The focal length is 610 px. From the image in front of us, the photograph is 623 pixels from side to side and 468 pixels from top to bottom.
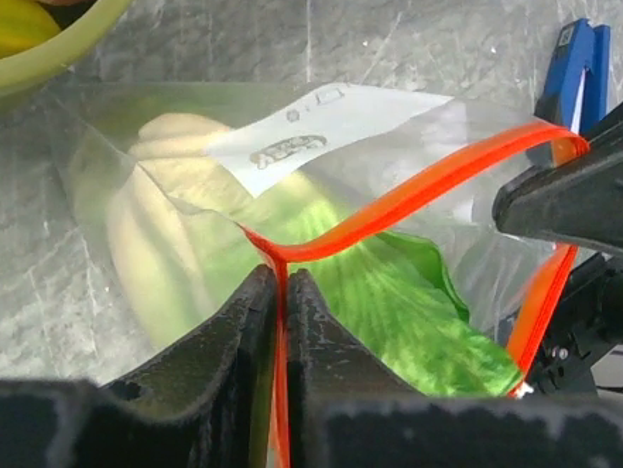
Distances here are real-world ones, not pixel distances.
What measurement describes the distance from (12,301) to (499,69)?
42.1 cm

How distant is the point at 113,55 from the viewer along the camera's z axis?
36.7 cm

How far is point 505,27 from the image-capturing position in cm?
53.0

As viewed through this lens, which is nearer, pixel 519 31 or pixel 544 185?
pixel 544 185

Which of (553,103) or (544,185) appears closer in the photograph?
(544,185)

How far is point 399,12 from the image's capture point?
0.47 meters

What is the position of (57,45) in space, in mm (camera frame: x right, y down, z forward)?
(-83, -61, 194)

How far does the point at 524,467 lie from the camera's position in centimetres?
3.2

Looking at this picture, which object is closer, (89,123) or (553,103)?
(89,123)

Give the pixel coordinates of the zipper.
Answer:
(416, 200)

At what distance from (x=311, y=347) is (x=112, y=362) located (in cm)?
30.0

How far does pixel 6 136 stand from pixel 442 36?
34.0 centimetres

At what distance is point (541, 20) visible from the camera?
555mm

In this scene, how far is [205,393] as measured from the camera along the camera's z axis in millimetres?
72

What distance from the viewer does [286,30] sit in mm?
425

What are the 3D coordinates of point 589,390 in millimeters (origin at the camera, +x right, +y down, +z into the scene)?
(249, 140, 553)

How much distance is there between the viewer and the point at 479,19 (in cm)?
51.7

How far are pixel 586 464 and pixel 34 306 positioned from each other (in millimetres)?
355
